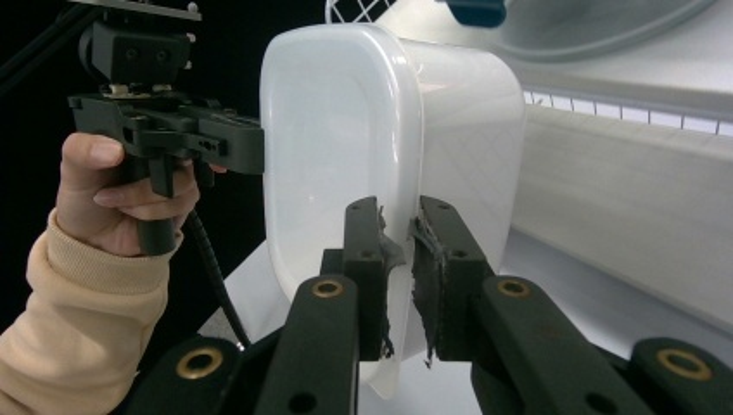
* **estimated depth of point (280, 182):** 20.5 centimeters.
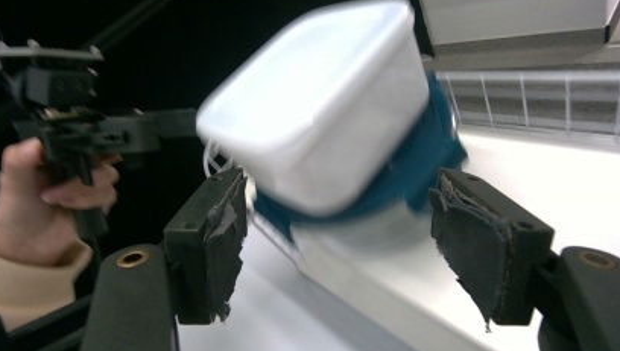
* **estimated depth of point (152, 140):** 23.3 centimeters.
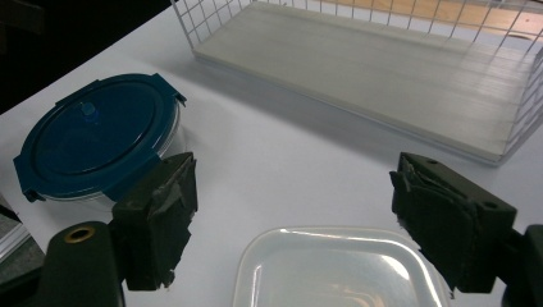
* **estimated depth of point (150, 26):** 50.1 centimeters.
